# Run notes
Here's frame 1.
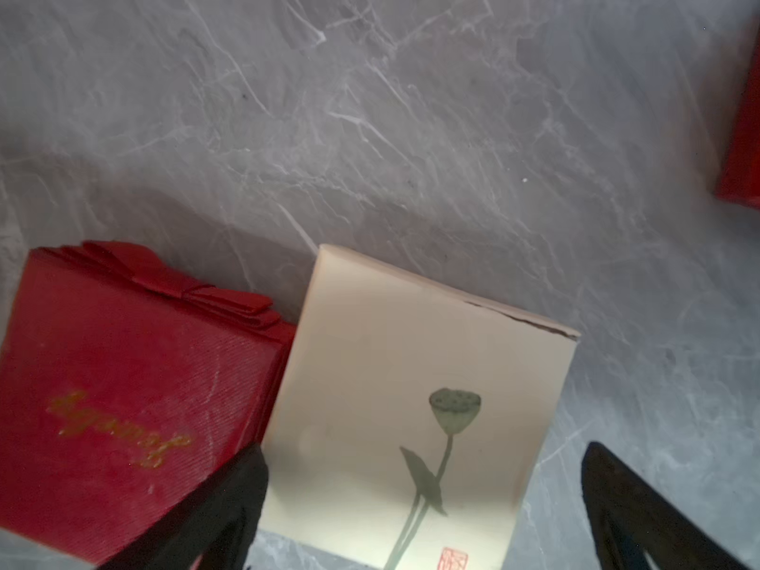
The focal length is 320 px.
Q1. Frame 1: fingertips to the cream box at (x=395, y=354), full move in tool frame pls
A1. Left: 0.4 in; up: 0.9 in; forward: 0.7 in.

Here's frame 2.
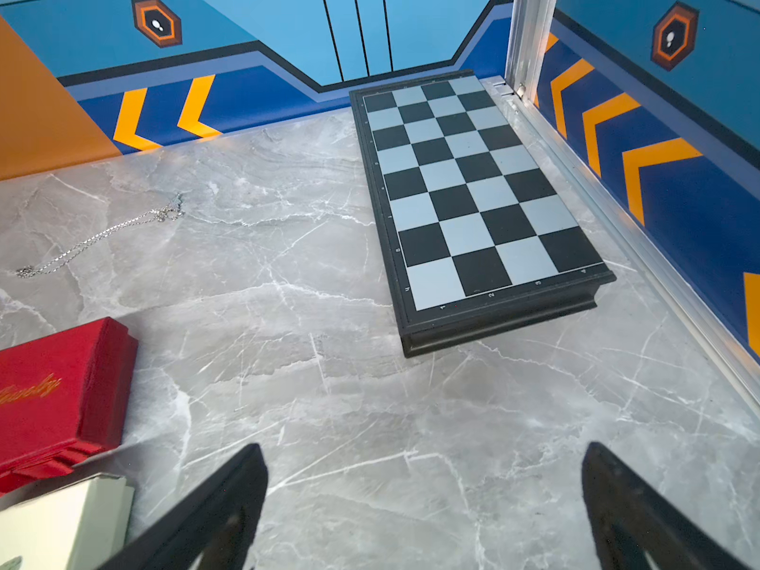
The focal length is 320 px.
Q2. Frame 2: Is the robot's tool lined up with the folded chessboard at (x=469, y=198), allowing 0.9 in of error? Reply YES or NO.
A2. NO.

